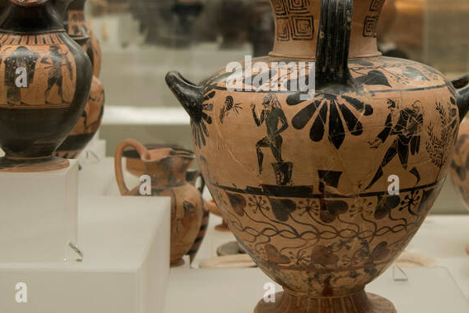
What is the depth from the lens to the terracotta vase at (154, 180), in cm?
265.0
